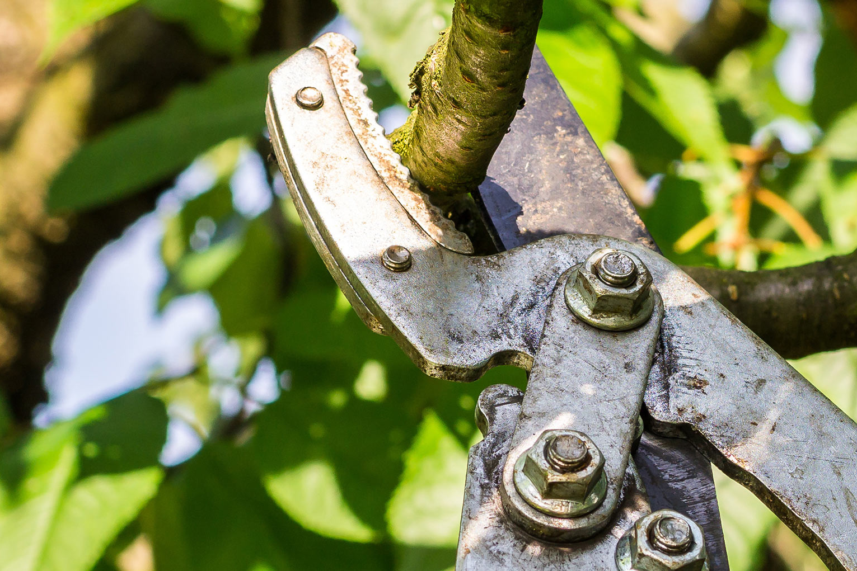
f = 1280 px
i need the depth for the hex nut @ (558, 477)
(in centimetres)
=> The range from the camera to the hex nut @ (558, 477) is 17.3 centimeters.
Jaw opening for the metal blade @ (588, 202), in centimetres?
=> The width of the metal blade @ (588, 202) is 2.4 centimeters.
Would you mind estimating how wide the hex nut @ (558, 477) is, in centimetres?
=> In reality, the hex nut @ (558, 477) is 1.3 centimeters wide.
